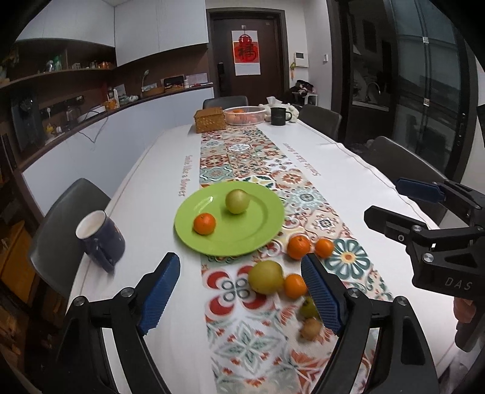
**Question:** How broad is the green apple at pixel <238, 200> in m? Round it. Reply in plain English.
**Answer:** 0.05 m wide.

**Question:** Figure out whether the matt patterned cloth runner at pixel <260, 353> or the black mug at pixel <103, 241> is nearer the camera. Reply in plain English.
**Answer:** The matt patterned cloth runner is nearer.

**Question:** Can you estimate how far the green plate at pixel <239, 234> is from the green apple at pixel <238, 200> in m? Round it. Reply in plain English.
**Answer:** I'd say 0.07 m.

**Question:** i need the depth for the wicker basket at pixel <209, 119>
[m] Round it. Reply in plain English.
**Answer:** Depth: 0.89 m.

